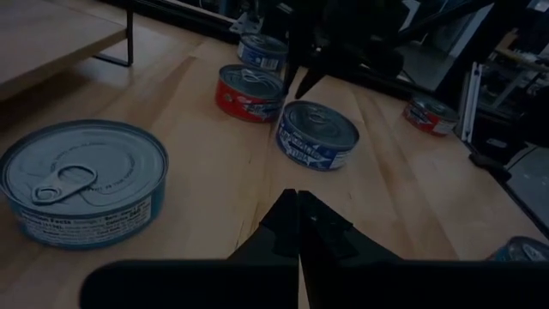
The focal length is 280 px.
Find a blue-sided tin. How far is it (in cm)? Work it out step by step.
Pixel: (317, 134)
Endpoints: (280, 122), (351, 150)
Apparent size = √((351 - 280)² + (150 - 122)²) = 76 px
Physical size ≈ 7.7 cm
Distance = focal length × physical size / apparent size = 280 × 7.7 / 76 = 28.4 cm
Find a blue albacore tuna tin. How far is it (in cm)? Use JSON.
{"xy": [84, 167], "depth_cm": 16.4}
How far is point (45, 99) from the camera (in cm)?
24.6
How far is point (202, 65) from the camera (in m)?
0.402
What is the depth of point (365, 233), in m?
0.234
